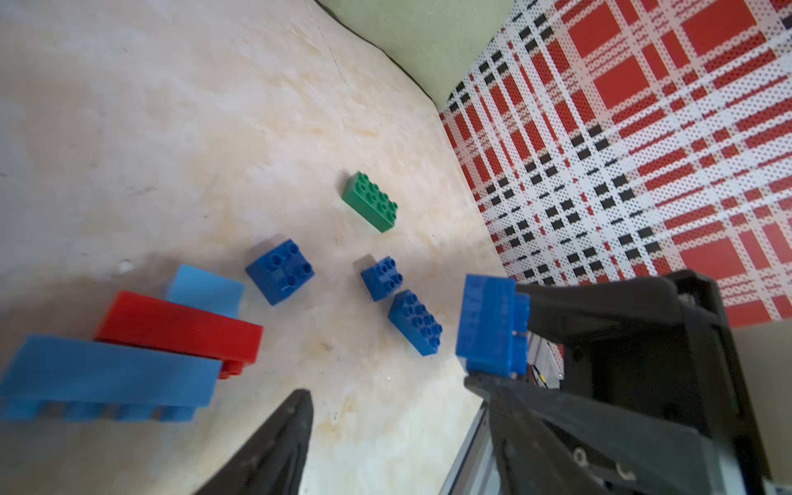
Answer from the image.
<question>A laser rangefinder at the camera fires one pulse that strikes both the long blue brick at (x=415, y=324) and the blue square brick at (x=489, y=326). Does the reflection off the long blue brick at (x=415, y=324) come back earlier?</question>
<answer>No</answer>
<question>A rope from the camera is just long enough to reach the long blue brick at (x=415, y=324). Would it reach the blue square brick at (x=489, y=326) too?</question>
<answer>Yes</answer>
